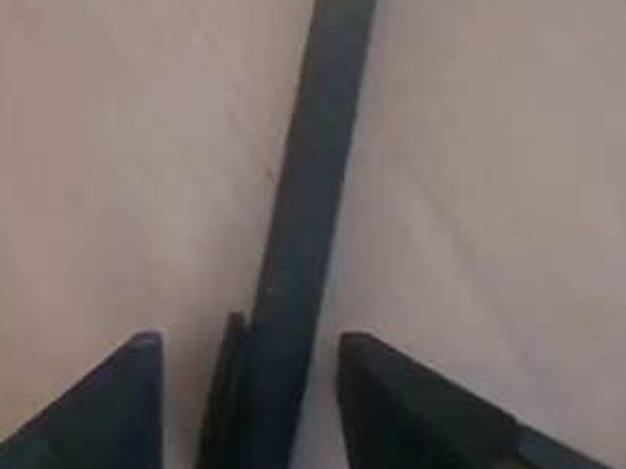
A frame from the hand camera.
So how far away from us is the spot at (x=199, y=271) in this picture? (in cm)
10.6 centimeters
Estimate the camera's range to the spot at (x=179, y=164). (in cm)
10.9 centimeters
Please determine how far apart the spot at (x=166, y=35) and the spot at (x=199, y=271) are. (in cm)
3.9 centimeters
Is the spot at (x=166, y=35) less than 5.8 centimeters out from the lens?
no
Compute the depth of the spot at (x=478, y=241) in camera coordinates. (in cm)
11.4 centimeters
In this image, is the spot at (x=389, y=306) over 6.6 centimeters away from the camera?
yes
